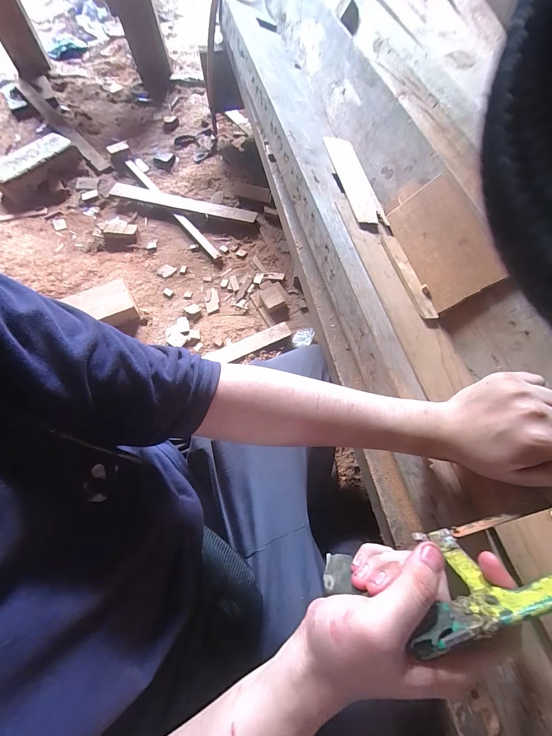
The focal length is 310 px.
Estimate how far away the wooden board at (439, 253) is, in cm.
47.5
